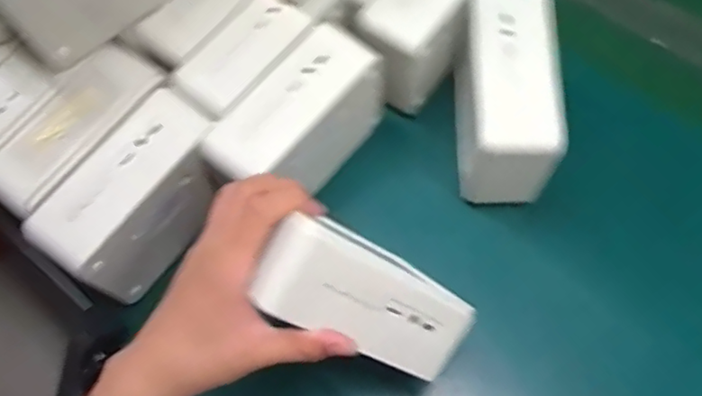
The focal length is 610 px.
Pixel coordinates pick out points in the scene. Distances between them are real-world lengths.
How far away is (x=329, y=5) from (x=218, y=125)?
0.13 meters

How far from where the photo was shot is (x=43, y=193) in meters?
0.41

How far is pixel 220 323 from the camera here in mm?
337

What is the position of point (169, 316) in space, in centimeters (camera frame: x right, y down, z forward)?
(-10.5, 6.8, 35.3)

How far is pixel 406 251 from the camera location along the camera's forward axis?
554mm

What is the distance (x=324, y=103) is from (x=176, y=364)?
198 millimetres

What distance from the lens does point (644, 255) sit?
0.51m

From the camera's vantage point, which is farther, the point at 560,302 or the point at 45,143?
the point at 560,302

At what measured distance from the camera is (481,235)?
1.798ft

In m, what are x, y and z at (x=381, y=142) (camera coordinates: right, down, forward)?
(0.027, -0.048, 0.527)

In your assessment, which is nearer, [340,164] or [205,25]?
[205,25]

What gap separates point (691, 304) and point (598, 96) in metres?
0.19

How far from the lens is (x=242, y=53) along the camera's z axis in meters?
0.45

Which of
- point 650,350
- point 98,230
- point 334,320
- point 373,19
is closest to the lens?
point 334,320

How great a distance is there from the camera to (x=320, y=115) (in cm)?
42.5

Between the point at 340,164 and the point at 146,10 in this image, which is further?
the point at 340,164

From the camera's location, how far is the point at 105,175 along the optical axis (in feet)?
1.36

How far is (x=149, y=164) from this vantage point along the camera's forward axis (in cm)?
41.9

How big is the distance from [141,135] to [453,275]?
0.29 metres

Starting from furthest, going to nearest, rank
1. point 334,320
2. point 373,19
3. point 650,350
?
point 650,350
point 373,19
point 334,320

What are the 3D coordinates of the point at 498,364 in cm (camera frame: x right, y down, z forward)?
(13.2, 14.9, 54.2)

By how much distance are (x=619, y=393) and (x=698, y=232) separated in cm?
14.9

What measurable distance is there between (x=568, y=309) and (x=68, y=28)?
453 mm
